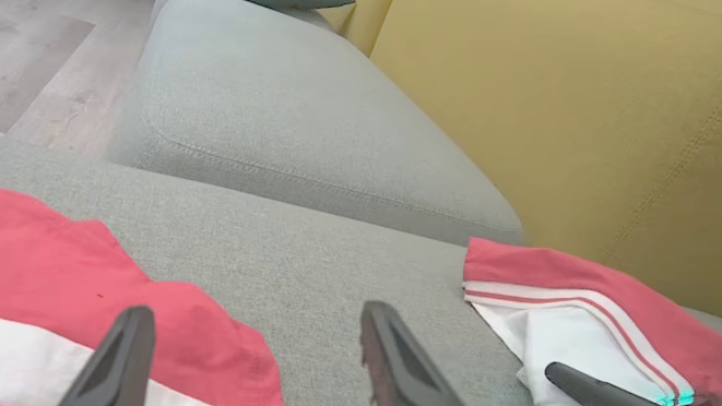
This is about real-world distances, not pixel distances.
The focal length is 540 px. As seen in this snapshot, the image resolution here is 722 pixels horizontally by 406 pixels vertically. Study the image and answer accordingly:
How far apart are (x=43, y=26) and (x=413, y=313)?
80.07 inches

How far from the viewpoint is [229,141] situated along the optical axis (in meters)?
0.610

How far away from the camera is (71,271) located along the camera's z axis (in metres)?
0.226

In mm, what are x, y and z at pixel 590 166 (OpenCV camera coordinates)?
(298, -45, 787)

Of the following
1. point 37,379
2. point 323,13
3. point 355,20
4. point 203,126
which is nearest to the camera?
point 37,379

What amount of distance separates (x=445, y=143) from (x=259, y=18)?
58.6 centimetres

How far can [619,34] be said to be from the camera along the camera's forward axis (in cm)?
82.9

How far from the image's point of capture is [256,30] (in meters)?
1.138

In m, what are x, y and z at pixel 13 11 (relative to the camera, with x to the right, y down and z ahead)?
(-1.286, -0.733, 1.873)

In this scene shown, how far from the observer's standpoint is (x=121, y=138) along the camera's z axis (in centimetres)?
61.8

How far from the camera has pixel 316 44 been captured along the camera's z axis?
4.163 feet

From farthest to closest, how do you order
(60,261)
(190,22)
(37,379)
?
(190,22), (60,261), (37,379)

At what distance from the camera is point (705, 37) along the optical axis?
2.373ft

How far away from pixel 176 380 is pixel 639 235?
0.672 meters

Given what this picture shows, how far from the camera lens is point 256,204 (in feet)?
1.424

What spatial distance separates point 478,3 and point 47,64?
122.4 centimetres

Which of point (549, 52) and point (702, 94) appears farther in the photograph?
point (549, 52)

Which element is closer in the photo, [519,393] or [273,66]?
[519,393]

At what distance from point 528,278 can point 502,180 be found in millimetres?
564

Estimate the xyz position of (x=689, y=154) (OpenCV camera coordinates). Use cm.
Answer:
(37.1, -5.2, 69.8)

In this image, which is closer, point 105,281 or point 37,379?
point 37,379

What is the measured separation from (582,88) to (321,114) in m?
0.375

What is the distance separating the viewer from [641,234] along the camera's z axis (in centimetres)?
73.4
